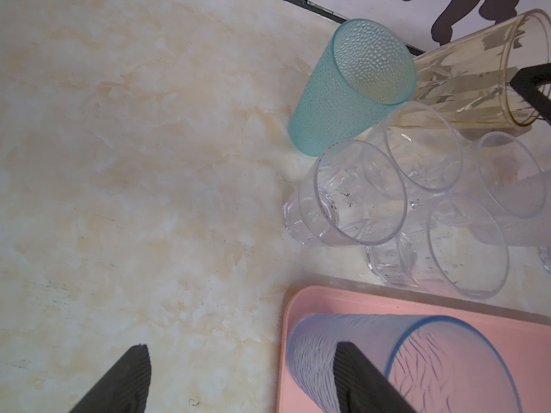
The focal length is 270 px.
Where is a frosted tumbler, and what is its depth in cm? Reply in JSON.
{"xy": [349, 103], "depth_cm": 22.1}
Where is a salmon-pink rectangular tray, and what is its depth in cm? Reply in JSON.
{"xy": [543, 355], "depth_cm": 31.9}
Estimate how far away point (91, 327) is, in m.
0.226
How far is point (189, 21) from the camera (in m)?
0.329
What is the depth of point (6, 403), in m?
0.202
